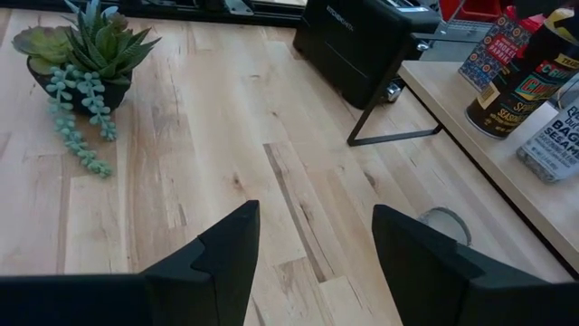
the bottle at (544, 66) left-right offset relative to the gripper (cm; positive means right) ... 20
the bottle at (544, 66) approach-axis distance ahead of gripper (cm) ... 16
